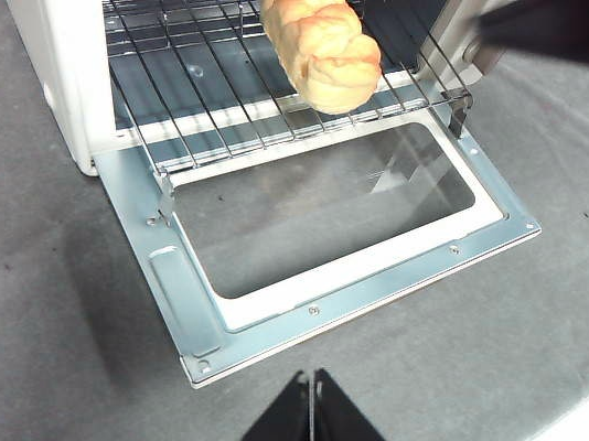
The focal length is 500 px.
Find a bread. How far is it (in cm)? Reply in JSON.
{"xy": [324, 43], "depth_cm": 30.4}
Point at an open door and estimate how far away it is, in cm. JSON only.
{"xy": [347, 297], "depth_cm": 32.1}
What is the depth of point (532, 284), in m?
0.423
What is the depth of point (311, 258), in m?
0.376
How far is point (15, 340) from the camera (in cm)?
29.5
